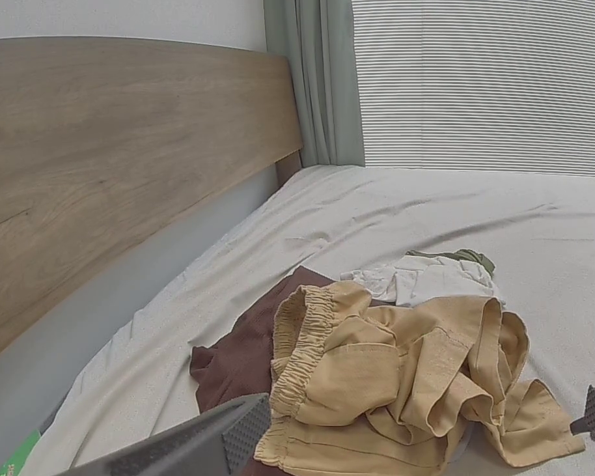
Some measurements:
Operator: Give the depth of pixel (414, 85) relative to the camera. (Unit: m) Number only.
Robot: 1.310
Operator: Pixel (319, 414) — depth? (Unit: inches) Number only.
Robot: 11.1
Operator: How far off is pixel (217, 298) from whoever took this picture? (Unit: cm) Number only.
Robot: 61.9
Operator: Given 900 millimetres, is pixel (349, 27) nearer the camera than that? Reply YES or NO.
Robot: NO
